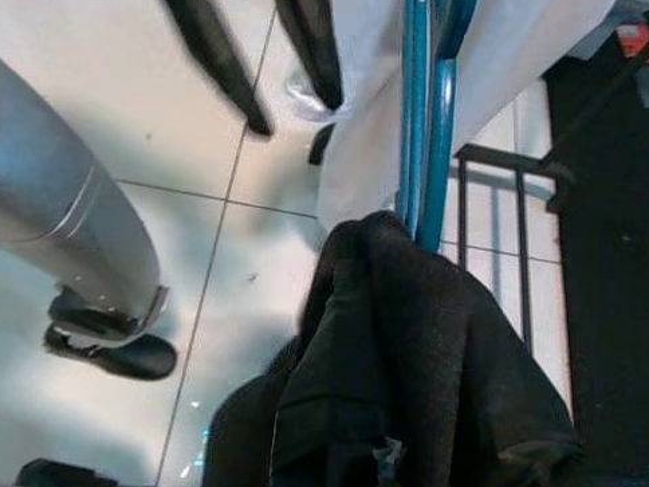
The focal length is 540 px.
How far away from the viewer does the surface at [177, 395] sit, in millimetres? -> 813 mm
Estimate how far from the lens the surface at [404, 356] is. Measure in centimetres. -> 7.7 cm
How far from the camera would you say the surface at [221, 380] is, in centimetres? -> 82.9 cm
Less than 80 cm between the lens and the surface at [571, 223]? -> no
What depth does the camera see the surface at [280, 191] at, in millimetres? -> 984 mm
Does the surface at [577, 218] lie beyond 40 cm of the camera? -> yes
